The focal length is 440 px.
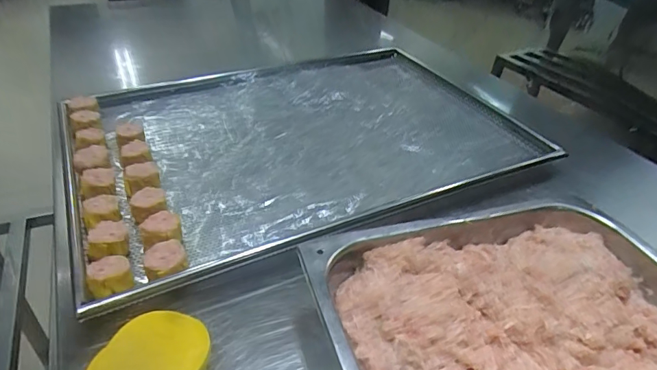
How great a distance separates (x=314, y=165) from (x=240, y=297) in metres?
0.216

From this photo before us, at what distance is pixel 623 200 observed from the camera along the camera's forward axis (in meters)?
0.593

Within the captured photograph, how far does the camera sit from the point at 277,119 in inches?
27.05

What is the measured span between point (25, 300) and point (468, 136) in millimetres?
1052

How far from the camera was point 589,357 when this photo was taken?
33.9 cm

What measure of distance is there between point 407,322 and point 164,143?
1.443ft

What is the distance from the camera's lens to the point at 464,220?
16.95 inches

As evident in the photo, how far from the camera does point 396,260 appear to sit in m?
0.377

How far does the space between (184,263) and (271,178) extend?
193 millimetres

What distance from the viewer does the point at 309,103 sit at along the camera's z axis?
0.730m

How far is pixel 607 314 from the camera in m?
0.364

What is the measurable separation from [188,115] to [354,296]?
450 millimetres

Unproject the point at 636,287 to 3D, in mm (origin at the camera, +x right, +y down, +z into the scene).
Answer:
(286, 95, 406)

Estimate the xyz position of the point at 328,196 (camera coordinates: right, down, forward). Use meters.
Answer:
(0.000, 0.014, 0.523)

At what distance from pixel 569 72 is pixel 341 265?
5.189 ft

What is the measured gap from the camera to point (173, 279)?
40.0 centimetres

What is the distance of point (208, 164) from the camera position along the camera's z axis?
584 millimetres

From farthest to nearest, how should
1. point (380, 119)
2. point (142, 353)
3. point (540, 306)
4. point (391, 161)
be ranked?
point (380, 119), point (391, 161), point (540, 306), point (142, 353)

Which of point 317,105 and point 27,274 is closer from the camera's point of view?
point 317,105

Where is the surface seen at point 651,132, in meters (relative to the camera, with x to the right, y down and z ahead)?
(1.065, -0.172, 1.442)

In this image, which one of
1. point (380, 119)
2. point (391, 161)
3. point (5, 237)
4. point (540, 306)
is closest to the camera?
point (540, 306)

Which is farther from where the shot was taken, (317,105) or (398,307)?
(317,105)

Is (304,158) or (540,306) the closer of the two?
(540,306)
